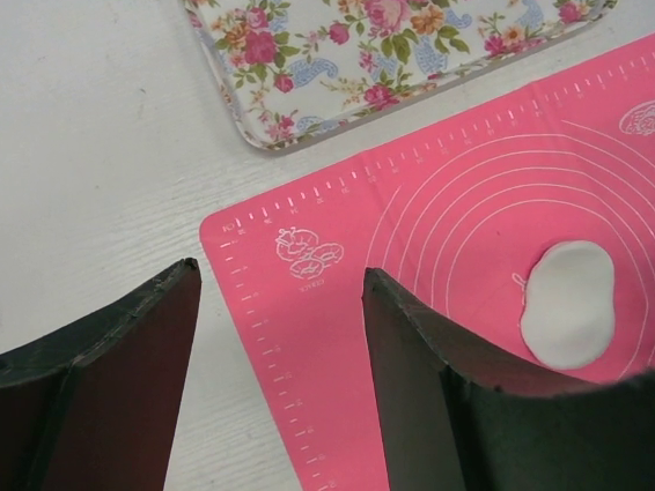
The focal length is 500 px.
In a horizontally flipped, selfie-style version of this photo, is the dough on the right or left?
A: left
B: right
A: left
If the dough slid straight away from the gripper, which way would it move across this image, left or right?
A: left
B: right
B: right
